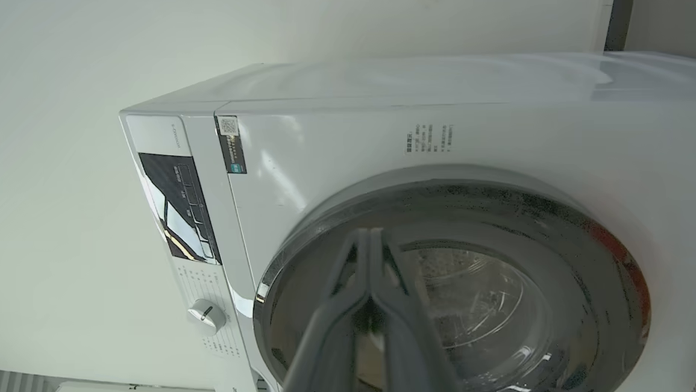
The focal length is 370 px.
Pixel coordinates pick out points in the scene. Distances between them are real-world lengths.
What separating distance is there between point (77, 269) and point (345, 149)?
1.367 meters

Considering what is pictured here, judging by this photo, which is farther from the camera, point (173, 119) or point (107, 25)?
point (107, 25)

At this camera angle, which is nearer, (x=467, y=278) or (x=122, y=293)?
(x=467, y=278)

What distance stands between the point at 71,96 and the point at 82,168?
0.216 meters

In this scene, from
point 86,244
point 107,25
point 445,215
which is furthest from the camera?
point 86,244

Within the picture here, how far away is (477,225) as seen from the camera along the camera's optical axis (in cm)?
36.3

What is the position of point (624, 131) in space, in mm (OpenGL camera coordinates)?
(274, 64, -351)

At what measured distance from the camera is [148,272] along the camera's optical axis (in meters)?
1.292

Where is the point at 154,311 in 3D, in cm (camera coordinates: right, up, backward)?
(-72.3, -43.2, -137.4)

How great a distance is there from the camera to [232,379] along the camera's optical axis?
601 millimetres

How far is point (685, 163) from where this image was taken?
0.357 meters

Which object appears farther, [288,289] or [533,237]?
[288,289]

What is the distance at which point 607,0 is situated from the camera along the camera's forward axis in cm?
81.2

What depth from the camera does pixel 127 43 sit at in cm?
96.7

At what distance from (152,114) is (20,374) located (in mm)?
2007

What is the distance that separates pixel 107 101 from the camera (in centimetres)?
103.8

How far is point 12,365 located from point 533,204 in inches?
89.82

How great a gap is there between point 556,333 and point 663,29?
68.4 centimetres

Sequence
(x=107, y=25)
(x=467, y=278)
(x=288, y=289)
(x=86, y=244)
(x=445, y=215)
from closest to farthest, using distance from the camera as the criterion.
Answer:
(x=445, y=215)
(x=288, y=289)
(x=467, y=278)
(x=107, y=25)
(x=86, y=244)

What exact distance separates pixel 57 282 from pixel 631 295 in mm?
1707

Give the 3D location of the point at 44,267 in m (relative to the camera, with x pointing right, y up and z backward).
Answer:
(-1.094, -0.258, -1.329)

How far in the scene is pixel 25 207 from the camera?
1.220m

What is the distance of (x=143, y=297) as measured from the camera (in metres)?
1.347
